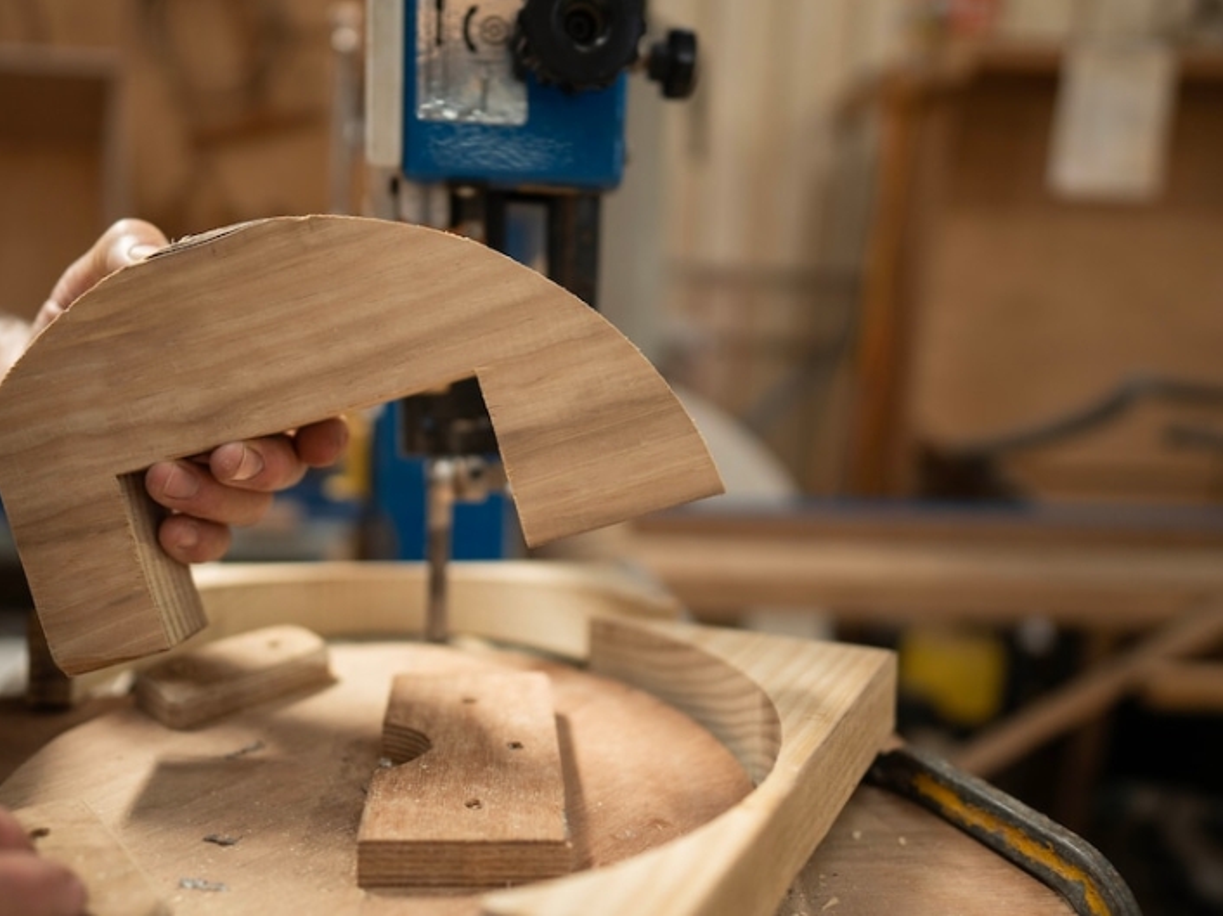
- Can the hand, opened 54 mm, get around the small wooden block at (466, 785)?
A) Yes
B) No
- B
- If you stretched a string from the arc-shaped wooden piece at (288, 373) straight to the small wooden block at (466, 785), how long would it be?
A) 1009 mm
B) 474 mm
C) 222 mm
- C
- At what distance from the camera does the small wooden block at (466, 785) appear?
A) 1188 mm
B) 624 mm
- B
